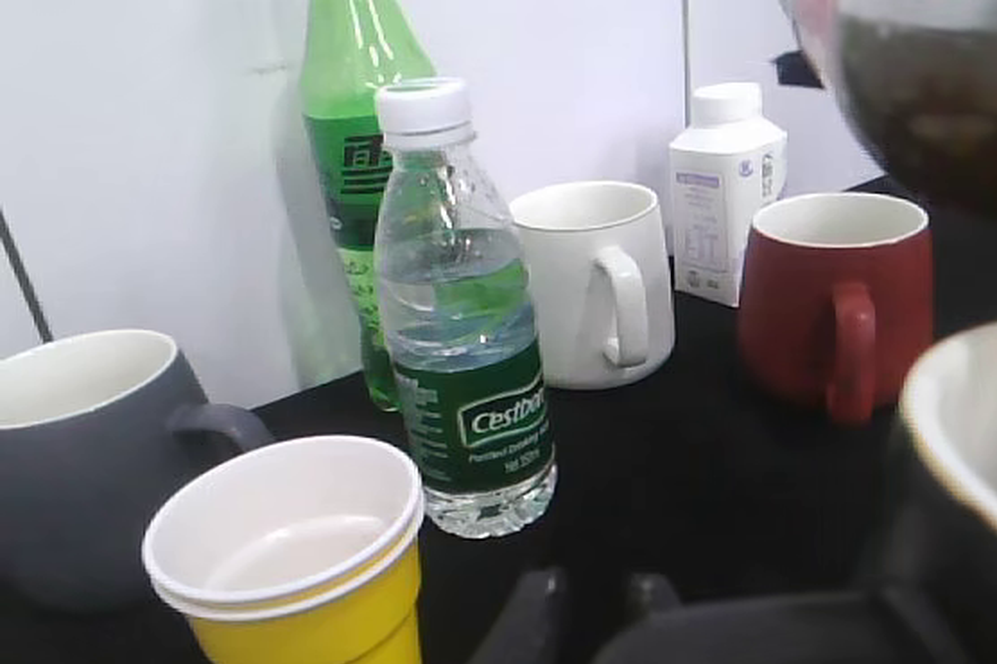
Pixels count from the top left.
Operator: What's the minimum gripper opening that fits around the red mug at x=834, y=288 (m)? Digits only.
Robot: 0.085
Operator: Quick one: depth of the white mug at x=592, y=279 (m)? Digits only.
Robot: 0.426
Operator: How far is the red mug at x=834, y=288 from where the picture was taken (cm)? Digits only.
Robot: 37.6
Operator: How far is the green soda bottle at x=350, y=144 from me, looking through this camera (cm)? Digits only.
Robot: 37.0
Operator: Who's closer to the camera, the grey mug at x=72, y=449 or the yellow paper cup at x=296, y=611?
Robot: yellow paper cup
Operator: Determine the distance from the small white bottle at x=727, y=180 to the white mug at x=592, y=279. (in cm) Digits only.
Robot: 13.2
